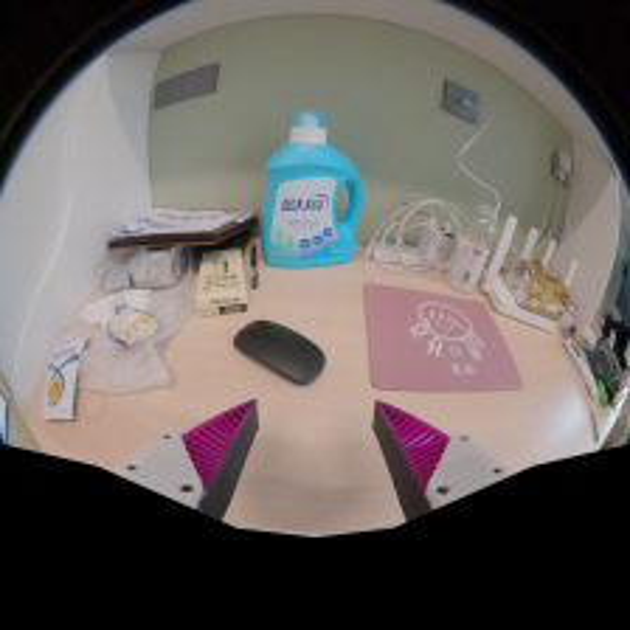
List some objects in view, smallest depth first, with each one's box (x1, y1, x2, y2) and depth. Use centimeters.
- clear plastic bag: [68, 273, 194, 394]; 27.4 cm
- black computer mouse: [233, 321, 326, 385]; 27.5 cm
- pink mouse pad: [363, 284, 523, 391]; 32.3 cm
- beige box: [197, 248, 248, 315]; 34.4 cm
- blue detergent bottle: [262, 112, 363, 267]; 38.6 cm
- paper stack: [107, 208, 256, 248]; 39.6 cm
- white wifi router: [481, 217, 577, 332]; 41.3 cm
- white cable: [363, 118, 501, 281]; 49.0 cm

